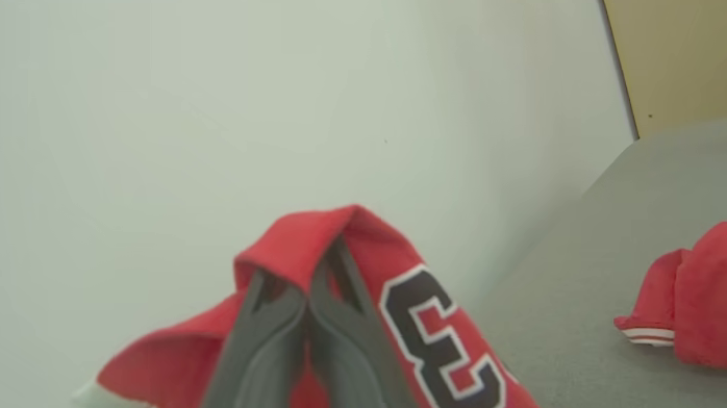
Prompt: Could you estimate how far the spot at pixel (571,77) is from the camera? Reply in plain English.
Response: The camera is 60.4 inches from the spot at pixel (571,77).

Prompt: Looking at this photo, is the spot at pixel (50,72) or the spot at pixel (471,192) farther from where the picture was taken? Reply in plain English.
Response: The spot at pixel (471,192), by depth.

Prompt: Tell me which of the spot at pixel (177,210) and the spot at pixel (468,243) is more distant from the lens. Reply in plain English.
Response: The spot at pixel (468,243) is the farther one.

Prompt: Compute the depth of the spot at pixel (533,13) in camera coordinates. Reply in plain English.
Response: I'd say 55.8 inches.

Prompt: Need depth of the spot at pixel (250,30) from the camera. Reply in plain English.
Response: That's 29.9 inches.

